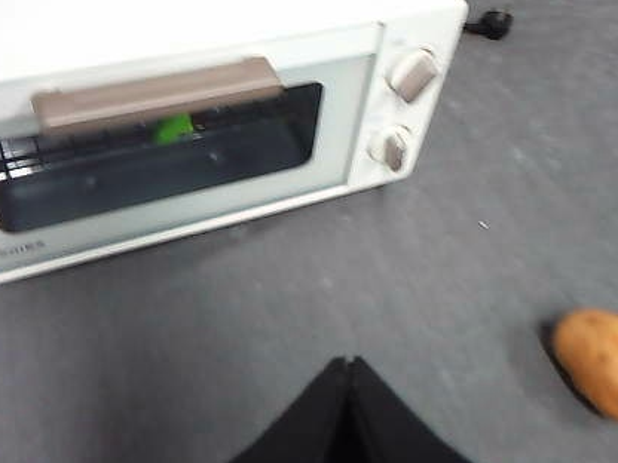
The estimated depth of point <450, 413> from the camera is 49.2 cm.
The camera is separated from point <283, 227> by 58.1 cm.
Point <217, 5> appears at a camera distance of 42.2 cm.
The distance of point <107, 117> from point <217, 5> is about 10.6 cm.
